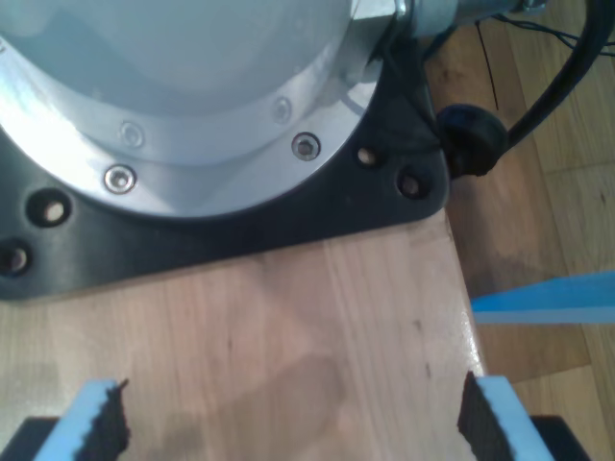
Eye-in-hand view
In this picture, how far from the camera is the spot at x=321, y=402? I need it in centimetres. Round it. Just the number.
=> 18
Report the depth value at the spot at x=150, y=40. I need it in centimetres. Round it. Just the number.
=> 8
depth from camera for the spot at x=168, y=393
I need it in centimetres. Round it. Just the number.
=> 18
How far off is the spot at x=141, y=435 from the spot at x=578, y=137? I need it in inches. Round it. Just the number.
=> 40
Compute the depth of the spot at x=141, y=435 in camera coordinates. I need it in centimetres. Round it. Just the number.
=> 17
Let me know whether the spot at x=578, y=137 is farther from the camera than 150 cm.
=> no
